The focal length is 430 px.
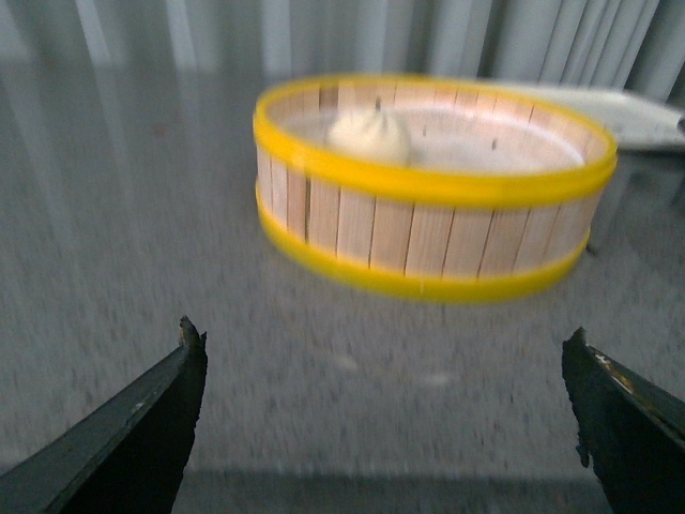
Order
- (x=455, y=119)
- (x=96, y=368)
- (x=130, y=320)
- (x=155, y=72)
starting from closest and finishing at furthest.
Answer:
(x=96, y=368) < (x=130, y=320) < (x=455, y=119) < (x=155, y=72)

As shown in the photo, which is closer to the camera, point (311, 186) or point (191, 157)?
point (311, 186)

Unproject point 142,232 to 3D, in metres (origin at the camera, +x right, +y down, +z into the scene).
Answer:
(-0.122, -0.019, 0.261)

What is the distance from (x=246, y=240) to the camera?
25.9 cm

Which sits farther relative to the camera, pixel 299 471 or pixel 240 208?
pixel 240 208

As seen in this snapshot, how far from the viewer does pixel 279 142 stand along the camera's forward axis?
22.4cm

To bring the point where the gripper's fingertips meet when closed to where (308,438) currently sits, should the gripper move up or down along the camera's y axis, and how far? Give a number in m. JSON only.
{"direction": "down", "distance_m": 0.039}

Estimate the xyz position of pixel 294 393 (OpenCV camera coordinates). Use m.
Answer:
(-0.018, 0.050, 0.163)

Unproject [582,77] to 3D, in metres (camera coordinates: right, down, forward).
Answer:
(0.399, -0.308, 0.702)

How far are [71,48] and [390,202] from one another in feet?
2.526

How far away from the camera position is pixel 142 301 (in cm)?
20.6

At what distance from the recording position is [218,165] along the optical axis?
1.190ft

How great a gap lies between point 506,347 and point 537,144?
201 mm

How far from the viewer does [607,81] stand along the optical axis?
2.302ft

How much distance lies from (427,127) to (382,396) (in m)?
0.266

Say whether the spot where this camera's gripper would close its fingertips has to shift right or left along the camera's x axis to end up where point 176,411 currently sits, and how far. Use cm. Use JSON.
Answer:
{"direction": "left", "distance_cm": 4.1}

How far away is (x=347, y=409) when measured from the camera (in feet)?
0.520

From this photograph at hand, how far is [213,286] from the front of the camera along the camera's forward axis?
21.9cm

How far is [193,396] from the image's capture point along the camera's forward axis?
9.1cm

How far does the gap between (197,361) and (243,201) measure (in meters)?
0.224

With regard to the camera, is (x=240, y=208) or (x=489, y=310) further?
(x=240, y=208)

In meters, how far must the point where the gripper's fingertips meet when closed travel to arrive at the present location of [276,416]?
0.071

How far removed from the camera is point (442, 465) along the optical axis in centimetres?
14.2

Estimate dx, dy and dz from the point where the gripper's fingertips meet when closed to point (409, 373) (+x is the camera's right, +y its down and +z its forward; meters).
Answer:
(0.019, 0.024, 0.074)

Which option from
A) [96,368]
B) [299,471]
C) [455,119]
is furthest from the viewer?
[455,119]

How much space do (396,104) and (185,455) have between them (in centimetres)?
33.1

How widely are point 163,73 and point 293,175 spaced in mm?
620
